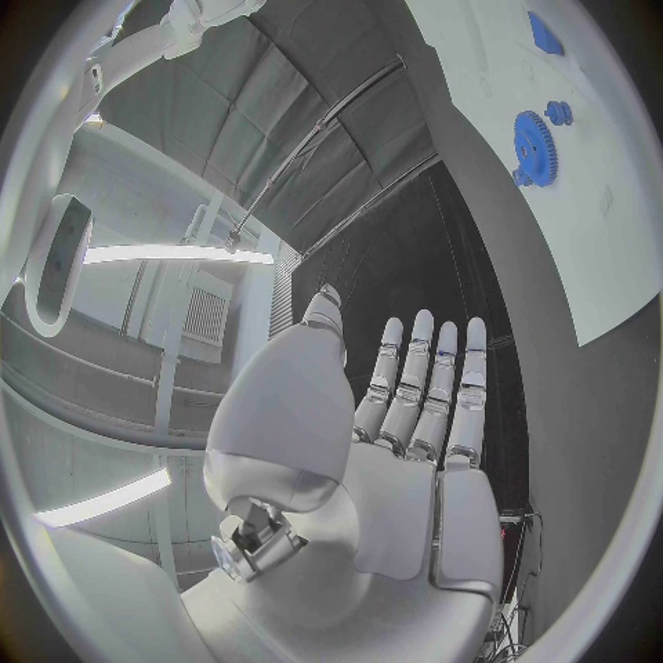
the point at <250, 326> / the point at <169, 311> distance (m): 0.87
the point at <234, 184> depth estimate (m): 1.00
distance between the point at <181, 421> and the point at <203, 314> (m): 0.98
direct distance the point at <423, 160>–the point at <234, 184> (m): 1.17
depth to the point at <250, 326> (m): 1.88
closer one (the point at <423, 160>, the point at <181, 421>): point at <423, 160>
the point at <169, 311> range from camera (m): 1.43
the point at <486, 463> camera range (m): 0.54
